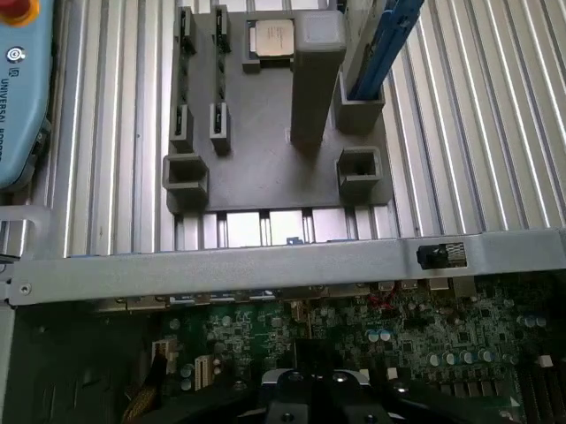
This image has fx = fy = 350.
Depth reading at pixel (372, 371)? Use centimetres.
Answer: Roughly 26.3 cm from the viewpoint.
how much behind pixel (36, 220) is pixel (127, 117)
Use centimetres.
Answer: by 16.6 cm
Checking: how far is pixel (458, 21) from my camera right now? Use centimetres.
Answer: 37.7 cm or so.
